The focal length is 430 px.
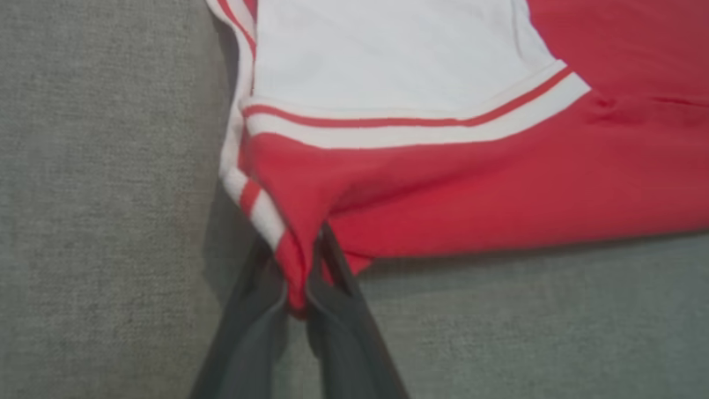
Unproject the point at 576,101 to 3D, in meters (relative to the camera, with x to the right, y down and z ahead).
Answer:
(0.096, -0.043, 0.198)

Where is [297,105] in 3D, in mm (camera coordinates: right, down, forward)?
(-17, -28, 130)

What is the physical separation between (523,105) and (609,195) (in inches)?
1.96

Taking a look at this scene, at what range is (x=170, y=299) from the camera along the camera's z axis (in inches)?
4.62

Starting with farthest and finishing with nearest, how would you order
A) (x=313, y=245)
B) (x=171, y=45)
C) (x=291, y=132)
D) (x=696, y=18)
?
(x=696, y=18) → (x=171, y=45) → (x=291, y=132) → (x=313, y=245)

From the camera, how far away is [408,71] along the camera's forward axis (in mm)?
160

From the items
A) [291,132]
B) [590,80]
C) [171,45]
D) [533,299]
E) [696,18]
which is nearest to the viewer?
[291,132]

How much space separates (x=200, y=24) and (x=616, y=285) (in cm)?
19.3

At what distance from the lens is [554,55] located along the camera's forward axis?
0.689 feet

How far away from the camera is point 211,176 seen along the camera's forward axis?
13.2 centimetres

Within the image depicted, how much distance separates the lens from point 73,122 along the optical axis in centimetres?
12.1

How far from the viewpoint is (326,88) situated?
139 millimetres

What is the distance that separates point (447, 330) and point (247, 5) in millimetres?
135

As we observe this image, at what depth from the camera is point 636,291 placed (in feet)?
0.636

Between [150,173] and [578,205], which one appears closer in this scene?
[150,173]

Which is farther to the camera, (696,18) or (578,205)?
(696,18)

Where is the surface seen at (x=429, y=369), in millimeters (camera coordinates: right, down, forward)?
(24, 55, 149)

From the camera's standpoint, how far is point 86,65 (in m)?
0.129

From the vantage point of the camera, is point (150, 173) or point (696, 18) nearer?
point (150, 173)

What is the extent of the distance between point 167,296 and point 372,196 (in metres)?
0.065

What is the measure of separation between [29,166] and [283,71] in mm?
80

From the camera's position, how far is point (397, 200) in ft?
0.463

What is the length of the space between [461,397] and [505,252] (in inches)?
2.10
